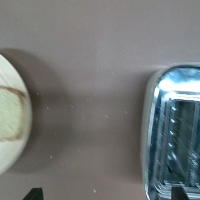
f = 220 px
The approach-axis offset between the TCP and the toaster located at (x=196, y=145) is 17.6 cm.
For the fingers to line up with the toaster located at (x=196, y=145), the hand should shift 13.0 cm right.
